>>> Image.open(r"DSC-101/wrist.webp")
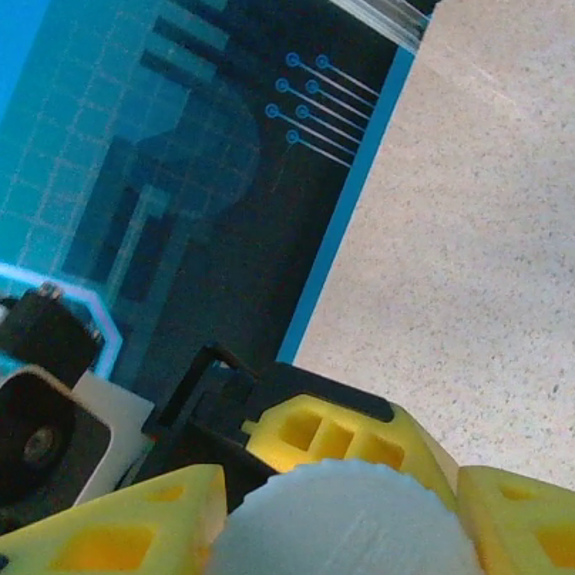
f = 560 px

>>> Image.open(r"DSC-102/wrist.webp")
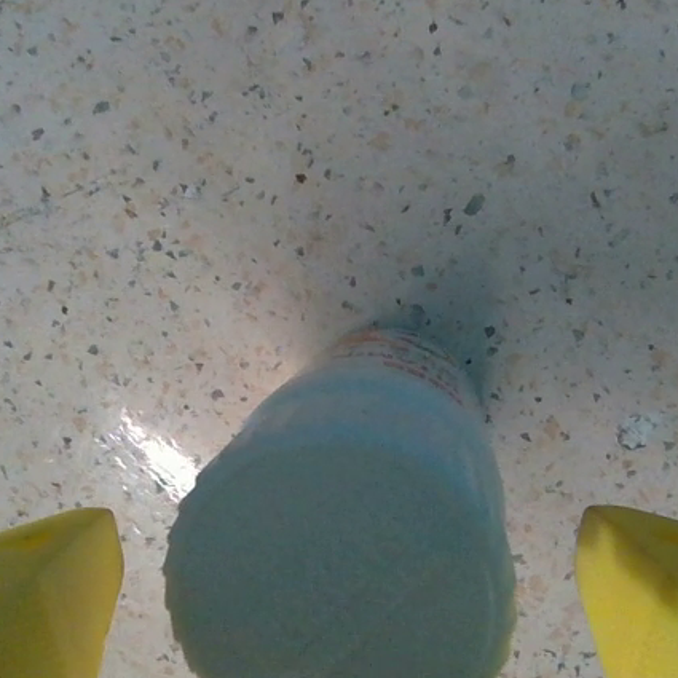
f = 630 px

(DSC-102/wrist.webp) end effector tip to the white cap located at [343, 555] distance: 2.7 cm
